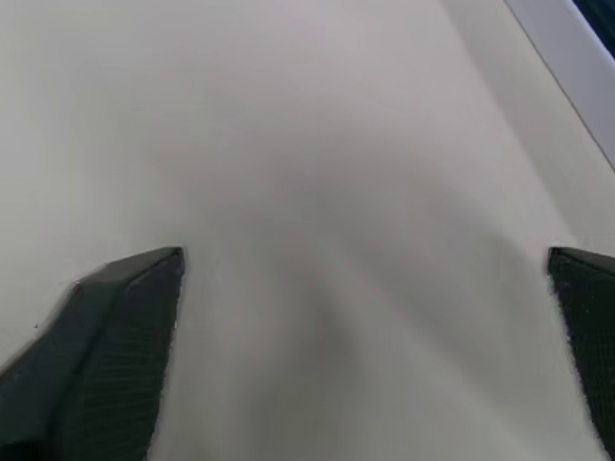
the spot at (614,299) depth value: 81 millimetres
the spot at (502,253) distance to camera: 135 millimetres
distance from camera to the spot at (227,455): 108 millimetres
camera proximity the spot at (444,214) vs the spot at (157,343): the spot at (157,343)
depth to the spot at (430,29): 169 millimetres
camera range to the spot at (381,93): 156 millimetres
